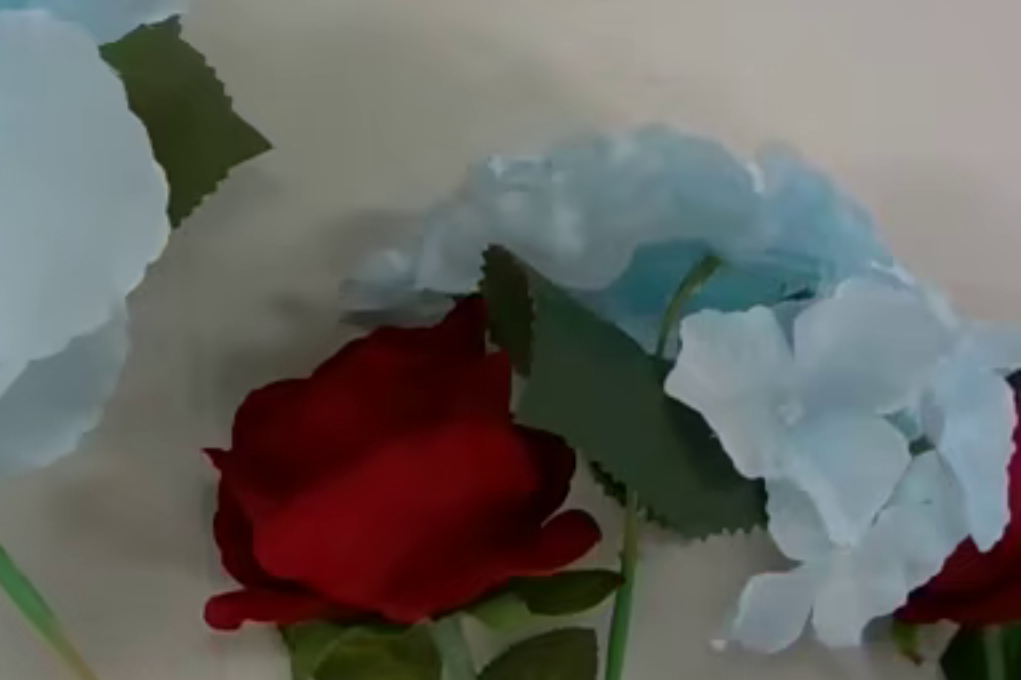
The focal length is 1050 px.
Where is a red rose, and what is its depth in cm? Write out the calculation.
Pixel: (395, 470)
Edge pixels: (325, 364), (421, 621)
Size in pixels = sqrt((421 - 325)^2 + (621 - 364)^2) = 274 px
Physical size: about 5.9 cm
Depth = focal length * physical size / size in pixels = 1050 * 5.9 / 274 = 22.6 cm
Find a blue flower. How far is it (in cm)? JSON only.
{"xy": [873, 436], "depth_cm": 22.4}
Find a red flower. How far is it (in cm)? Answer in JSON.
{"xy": [974, 590], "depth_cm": 31.8}
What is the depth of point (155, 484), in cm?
25.6
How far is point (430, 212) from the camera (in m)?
0.30
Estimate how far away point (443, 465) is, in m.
0.21
